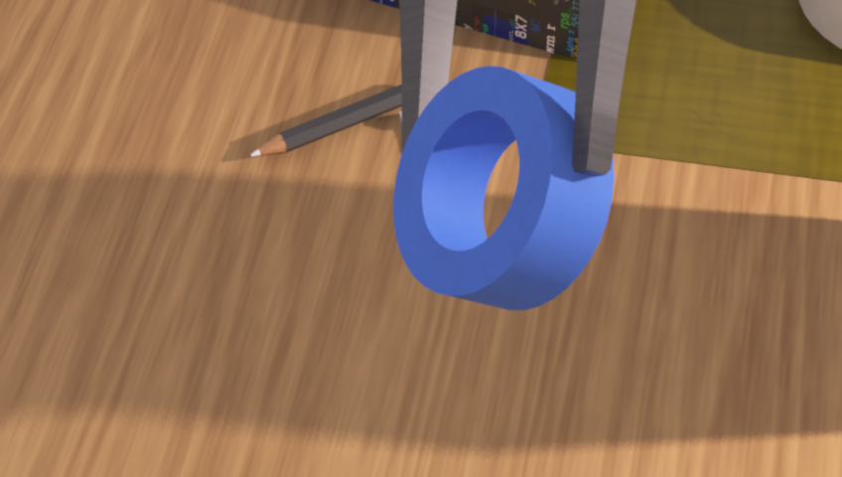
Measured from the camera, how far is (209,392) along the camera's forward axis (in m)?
0.824

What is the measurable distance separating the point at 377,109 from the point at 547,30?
0.298 feet

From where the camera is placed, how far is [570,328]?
84.5 cm

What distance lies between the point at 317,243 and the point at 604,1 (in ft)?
1.488

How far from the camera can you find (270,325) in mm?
847

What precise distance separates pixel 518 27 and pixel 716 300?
17.9 cm

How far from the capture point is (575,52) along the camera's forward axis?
95.1cm

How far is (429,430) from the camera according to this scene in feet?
2.655

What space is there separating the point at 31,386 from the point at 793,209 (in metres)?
0.336

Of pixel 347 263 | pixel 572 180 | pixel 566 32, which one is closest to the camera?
pixel 572 180

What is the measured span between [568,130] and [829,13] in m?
0.540

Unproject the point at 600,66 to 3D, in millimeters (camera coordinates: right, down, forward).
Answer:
(38, -37, 435)

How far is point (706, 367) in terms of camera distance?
830mm

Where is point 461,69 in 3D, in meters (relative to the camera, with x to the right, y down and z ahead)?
(0.019, -0.079, 0.953)

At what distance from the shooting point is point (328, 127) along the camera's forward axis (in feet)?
3.008

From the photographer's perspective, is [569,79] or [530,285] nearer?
[530,285]

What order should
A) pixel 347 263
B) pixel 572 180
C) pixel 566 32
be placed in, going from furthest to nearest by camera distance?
pixel 566 32
pixel 347 263
pixel 572 180

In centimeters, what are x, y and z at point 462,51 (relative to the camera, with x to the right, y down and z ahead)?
(2.0, -8.9, 96.1)

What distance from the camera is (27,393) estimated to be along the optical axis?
824 millimetres

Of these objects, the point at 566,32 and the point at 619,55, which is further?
the point at 566,32

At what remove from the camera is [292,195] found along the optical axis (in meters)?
0.898

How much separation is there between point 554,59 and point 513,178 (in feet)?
0.264

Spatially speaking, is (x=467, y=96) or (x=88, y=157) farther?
(x=88, y=157)
